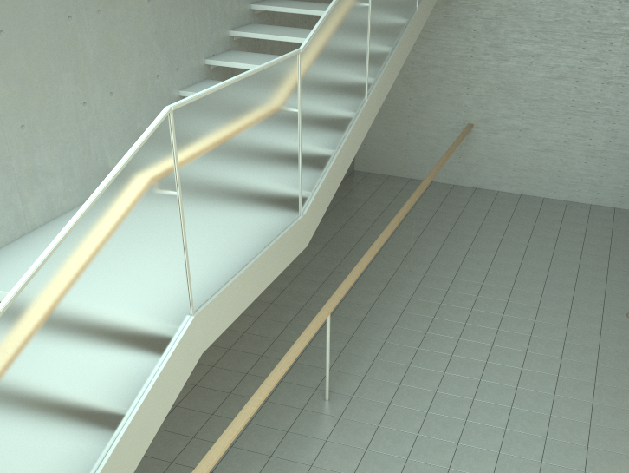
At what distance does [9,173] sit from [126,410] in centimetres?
209

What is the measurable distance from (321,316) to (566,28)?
617 centimetres

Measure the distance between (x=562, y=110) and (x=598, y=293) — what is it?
3200 millimetres

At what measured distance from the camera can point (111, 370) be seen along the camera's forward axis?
10.6 ft

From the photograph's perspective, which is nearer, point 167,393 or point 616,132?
point 167,393

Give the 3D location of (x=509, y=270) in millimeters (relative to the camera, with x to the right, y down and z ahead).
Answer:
(2209, 371, 8394)

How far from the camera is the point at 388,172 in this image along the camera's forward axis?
37.3 feet

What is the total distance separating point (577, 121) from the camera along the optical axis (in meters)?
10.2

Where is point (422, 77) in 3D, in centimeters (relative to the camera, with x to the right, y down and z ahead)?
(148, -207, 1075)

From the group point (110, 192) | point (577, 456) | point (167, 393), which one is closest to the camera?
point (110, 192)

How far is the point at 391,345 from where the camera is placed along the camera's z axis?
6.82 m

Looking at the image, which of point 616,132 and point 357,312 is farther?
point 616,132

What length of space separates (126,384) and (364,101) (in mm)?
3553

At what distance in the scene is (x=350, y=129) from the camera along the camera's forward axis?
594 centimetres

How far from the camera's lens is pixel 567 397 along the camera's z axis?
6044mm

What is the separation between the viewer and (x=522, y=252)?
887cm

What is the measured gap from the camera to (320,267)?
838 centimetres

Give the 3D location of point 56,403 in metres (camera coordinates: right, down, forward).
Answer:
(-1.01, 0.65, 2.89)

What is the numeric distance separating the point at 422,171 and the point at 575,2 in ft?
9.33

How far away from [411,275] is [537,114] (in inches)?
137

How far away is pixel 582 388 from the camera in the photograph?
6.17 metres

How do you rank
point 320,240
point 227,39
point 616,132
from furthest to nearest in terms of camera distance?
point 616,132 → point 320,240 → point 227,39

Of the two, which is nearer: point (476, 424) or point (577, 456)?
point (577, 456)
